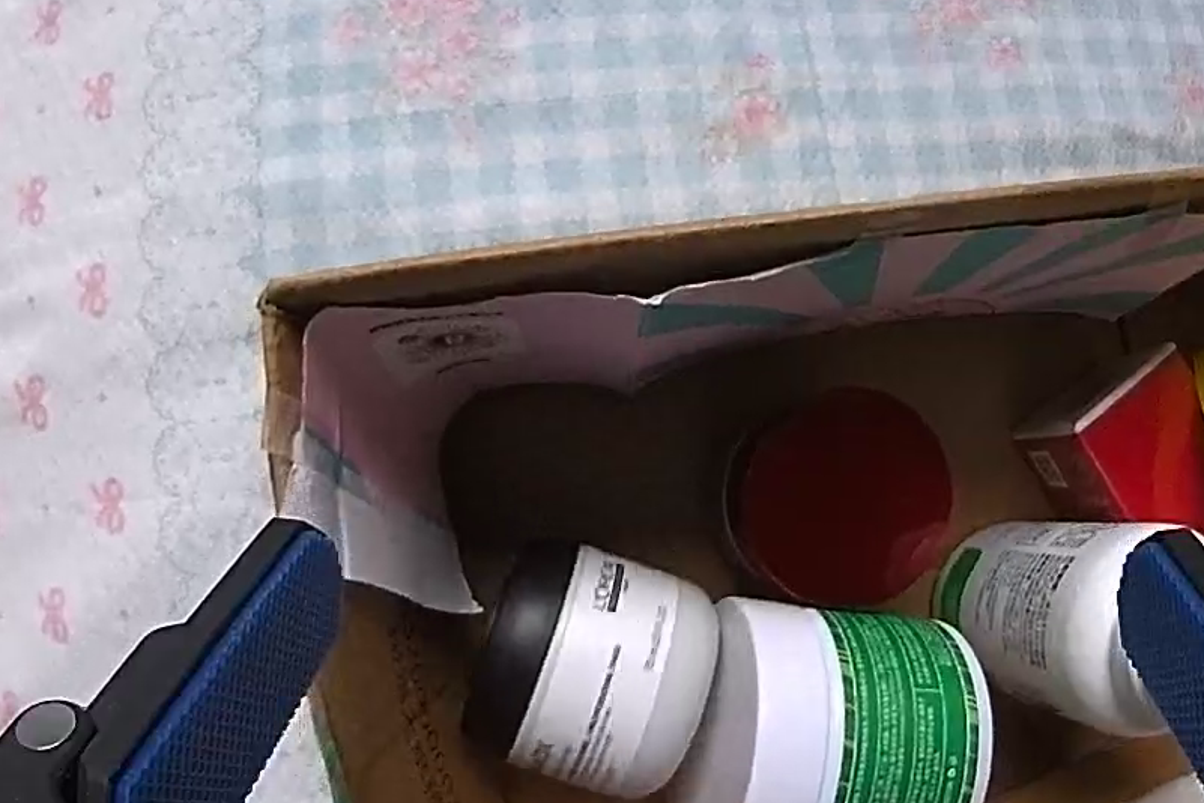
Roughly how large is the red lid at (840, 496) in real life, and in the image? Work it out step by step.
Real size ≈ 5.1 cm
Edges: (840, 388), (840, 606)
Apparent size = 606 − 388 = 218 px
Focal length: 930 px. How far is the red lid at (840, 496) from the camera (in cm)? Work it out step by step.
Distance from the camera = focal length × real size / apparent size = 930 × 5.1 / 218 = 21.8 cm
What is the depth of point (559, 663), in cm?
17.4
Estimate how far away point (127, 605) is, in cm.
19.9
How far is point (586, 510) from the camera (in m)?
0.228
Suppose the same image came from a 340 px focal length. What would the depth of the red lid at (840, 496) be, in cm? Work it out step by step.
Distance from the camera = focal length × real size / apparent size = 340 × 5.1 / 218 = 8.0 cm
